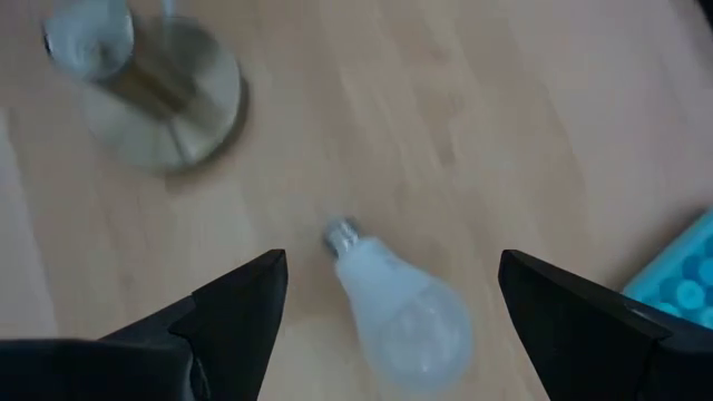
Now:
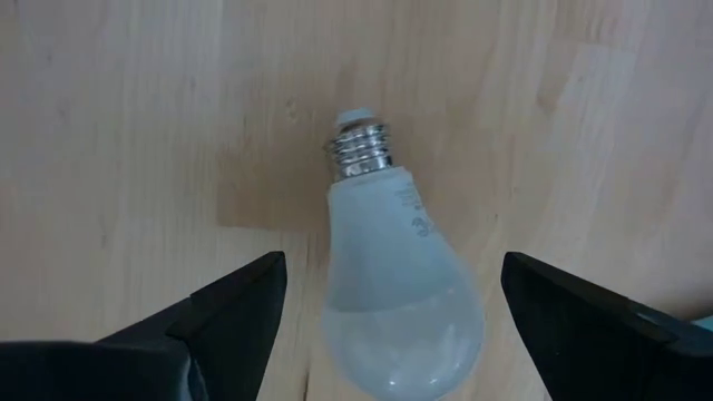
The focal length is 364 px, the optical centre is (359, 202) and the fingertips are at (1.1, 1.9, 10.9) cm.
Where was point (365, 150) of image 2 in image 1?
[344, 235]
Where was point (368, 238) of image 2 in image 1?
[362, 284]
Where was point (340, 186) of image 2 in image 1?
[339, 262]
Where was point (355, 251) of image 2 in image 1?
[362, 293]
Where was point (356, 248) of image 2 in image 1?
[362, 291]
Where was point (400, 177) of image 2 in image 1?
[368, 241]
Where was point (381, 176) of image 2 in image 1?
[357, 245]
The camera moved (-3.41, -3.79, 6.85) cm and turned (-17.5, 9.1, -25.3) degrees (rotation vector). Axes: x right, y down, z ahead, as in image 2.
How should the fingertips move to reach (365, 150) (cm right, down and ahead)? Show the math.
In image 1: (344, 235)
Lens distortion: small
Without the rotation = (344, 235) rotated by (17.5, -9.1, 25.3) degrees = (297, 102)
Disparity in x = 297 - 365 = -68 px
Pixels from centre = 297 - 359 = -62 px
Depth = (focal length * move right - pixels from centre * move ahead) / disparity = (364 * (-3.41) - (-62) * 6.85) / (-68) = (-1241.24 - (-424.7)) / (-68) = -816.54 / (-68) = 12.0 cm
Right of the camera = (x - centre x) * depth / focal length = (365 - 359) * 12.0 / 364 = 0.2 cm
Down from the camera = (y - centre y) * depth / focal length = (150 - 202) * 12.0 / 364 = -1.7 cm
Offset = (right, down, depth) - fingertips = (0.2, -1.7, 12.0) - (1.1, 1.9, 10.9) = (-0.9, -3.6, 1.1) cm
Between the fingers? no
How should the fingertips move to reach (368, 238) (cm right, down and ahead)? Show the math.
In image 1: (362, 284)
Lens distortion: small
Without the rotation = (362, 284) rotated by (17.5, -9.1, 25.3) degrees = (295, 156)
Disparity in y = 156 - 238 = -82 px
Pixels from centre = 156 - 202 = -46 px
Depth = (focal length * move down - pixels from centre * move ahead) / disparity = (364 * (-3.79) - (-46) * 6.85) / (-82) = (-1379.56 - (-315.1)) / (-82) = -1064.46 / (-82) = 13.0 cm
Right of the camera = (x - centre x) * depth / focal length = (368 - 359) * 13.0 / 364 = 0.3 cm
Down from the camera = (y - centre y) * depth / focal length = (238 - 202) * 13.0 / 364 = 1.3 cm
Offset = (right, down, depth) - fingertips = (0.3, 1.3, 13.0) - (1.1, 1.9, 10.9) = (-0.8, -0.6, 2.1) cm
Between the fingers? no
